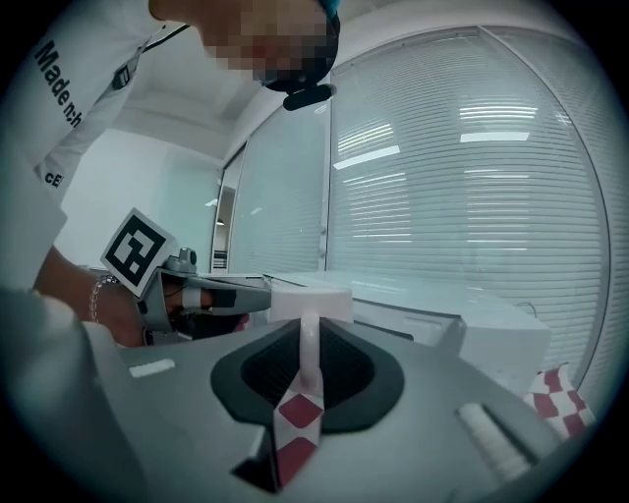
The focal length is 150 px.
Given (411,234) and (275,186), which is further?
(275,186)

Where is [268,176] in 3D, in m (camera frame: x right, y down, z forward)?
(-0.345, -0.549, 1.017)

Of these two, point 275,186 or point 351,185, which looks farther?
point 275,186

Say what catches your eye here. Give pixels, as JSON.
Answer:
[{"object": "cup", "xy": [310, 300]}]

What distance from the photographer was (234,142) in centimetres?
187.2

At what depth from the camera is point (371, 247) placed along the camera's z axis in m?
0.494

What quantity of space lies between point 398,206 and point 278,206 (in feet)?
2.200

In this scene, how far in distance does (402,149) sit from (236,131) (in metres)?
2.823

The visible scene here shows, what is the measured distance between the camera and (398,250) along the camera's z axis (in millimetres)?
436

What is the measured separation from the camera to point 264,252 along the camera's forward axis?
93.4cm

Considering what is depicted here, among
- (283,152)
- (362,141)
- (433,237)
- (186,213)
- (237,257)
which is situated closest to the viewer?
(433,237)

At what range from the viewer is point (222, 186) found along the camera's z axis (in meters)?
2.163

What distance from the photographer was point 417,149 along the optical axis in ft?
1.336

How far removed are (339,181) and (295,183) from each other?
31.0cm

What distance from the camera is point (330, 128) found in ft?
2.157

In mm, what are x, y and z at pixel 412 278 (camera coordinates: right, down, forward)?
(292, 87, 397)

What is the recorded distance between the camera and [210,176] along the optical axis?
2097 mm

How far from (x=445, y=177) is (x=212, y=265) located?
2.938m
